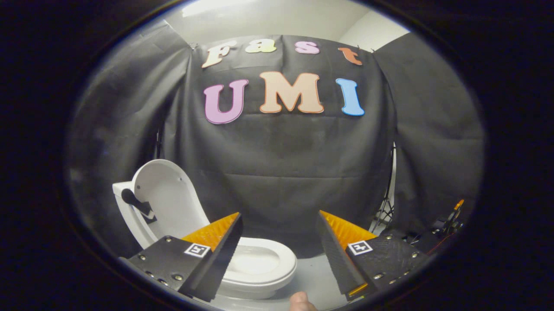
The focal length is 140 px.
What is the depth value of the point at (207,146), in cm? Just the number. 78.8
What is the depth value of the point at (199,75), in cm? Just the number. 78.5
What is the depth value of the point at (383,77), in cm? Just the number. 70.7
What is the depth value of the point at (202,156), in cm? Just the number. 79.1
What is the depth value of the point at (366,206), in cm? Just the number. 79.1
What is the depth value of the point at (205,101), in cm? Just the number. 79.0
